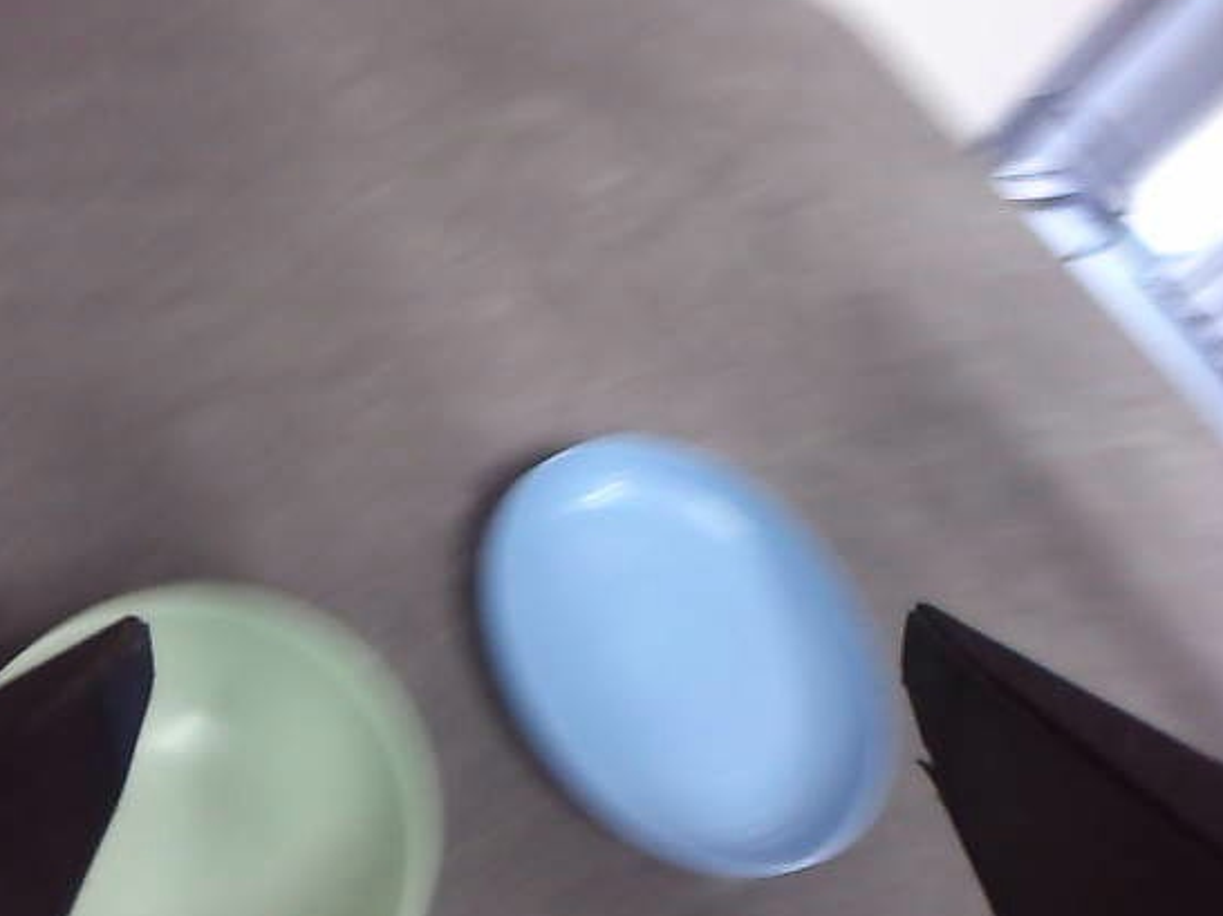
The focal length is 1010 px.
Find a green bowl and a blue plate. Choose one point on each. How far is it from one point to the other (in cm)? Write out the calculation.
Green bowl: at (278, 809), depth: about 34.7 cm
Blue plate: at (686, 652), depth: about 47.2 cm
Gap across the image: about 15.9 cm
Depth gap = 47.2 - 34.7 = 12.5 cm
Straight-line distance = sqrt(gap across the image^2 + depth gap^2) = sqrt(15.9^2 + 12.5^2) = 20.2 cm
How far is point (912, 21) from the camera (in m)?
1.244
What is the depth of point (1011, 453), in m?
0.723
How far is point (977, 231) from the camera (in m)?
0.931
